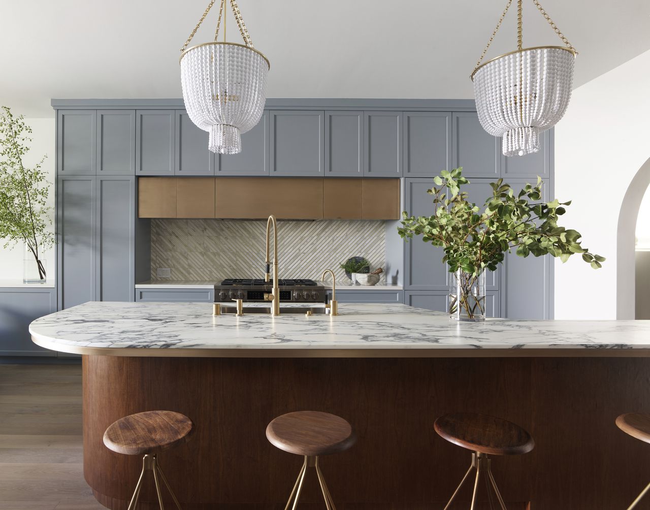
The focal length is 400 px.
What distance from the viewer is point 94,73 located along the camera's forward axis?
348 centimetres

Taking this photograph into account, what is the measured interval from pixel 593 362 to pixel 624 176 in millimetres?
2508

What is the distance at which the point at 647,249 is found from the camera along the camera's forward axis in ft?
15.2

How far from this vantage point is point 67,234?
4008 mm

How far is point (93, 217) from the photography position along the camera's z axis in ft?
13.2

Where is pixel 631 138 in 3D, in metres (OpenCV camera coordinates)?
(2.50, -0.95, 3.30)

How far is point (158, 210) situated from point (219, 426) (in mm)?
2968

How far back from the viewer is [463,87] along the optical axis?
3779mm

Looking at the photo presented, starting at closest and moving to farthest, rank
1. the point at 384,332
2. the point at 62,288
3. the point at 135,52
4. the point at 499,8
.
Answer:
the point at 384,332
the point at 499,8
the point at 135,52
the point at 62,288

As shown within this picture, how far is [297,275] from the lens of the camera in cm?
462

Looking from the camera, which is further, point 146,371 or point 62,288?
point 62,288

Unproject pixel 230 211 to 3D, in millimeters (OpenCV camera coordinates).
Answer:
(-962, -446, 4109)

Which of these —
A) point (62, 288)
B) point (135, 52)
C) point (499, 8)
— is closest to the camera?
point (499, 8)

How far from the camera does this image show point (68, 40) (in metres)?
2.94

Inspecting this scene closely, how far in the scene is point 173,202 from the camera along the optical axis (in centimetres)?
410

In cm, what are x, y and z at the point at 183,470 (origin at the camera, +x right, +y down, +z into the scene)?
(-58, 89, 166)

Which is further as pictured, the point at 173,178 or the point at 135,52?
the point at 173,178

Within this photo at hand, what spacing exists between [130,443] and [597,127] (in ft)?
13.9

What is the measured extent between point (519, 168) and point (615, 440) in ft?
10.1

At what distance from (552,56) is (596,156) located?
242 cm

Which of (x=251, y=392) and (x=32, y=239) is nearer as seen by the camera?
(x=251, y=392)

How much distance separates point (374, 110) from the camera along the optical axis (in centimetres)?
406

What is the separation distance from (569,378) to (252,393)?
50.2 inches
